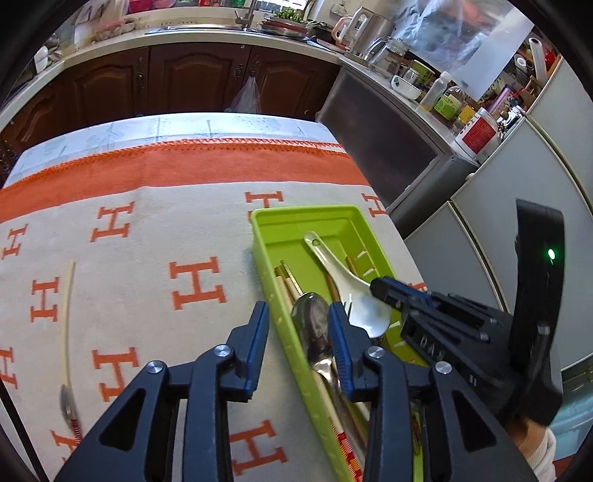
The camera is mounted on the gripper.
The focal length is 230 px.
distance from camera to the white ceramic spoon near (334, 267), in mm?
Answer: 223mm.
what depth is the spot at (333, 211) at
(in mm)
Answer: 225mm.
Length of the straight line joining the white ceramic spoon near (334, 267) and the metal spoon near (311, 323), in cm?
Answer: 8.2cm.
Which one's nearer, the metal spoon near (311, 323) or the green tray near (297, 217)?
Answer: The metal spoon.
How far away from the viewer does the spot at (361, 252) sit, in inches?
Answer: 9.2in.
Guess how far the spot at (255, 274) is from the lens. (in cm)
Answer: 20.7cm.
